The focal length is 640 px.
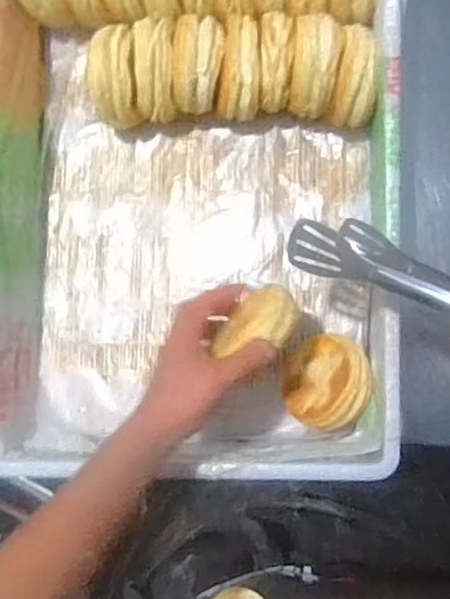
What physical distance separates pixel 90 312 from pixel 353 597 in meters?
0.480

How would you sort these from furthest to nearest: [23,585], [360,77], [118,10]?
1. [118,10]
2. [360,77]
3. [23,585]

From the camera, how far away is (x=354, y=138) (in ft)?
2.317

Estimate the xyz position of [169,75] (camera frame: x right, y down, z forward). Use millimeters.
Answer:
(-54, -226, 656)

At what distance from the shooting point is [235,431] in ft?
2.323

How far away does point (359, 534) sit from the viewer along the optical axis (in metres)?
0.478

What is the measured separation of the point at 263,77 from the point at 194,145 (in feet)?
0.420

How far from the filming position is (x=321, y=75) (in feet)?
2.069

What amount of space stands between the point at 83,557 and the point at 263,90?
0.459 m

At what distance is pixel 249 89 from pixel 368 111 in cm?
12.3

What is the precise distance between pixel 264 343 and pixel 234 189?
0.246 meters

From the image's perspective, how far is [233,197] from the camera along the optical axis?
28.73 inches

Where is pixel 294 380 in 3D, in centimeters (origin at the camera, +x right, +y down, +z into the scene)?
(7.4, 8.5, 66.6)

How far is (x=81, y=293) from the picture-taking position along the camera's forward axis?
2.455 ft

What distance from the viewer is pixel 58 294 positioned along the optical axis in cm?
75.0

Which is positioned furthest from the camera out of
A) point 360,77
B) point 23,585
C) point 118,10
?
point 118,10

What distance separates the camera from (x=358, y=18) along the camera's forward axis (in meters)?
0.650

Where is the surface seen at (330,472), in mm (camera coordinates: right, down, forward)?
(97, 158, 576)

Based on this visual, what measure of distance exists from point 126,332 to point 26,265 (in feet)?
0.419

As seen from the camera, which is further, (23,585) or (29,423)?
(29,423)

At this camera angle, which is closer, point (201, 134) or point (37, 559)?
point (37, 559)

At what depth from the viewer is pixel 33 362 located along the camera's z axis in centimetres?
73.3

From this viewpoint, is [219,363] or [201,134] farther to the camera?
[201,134]
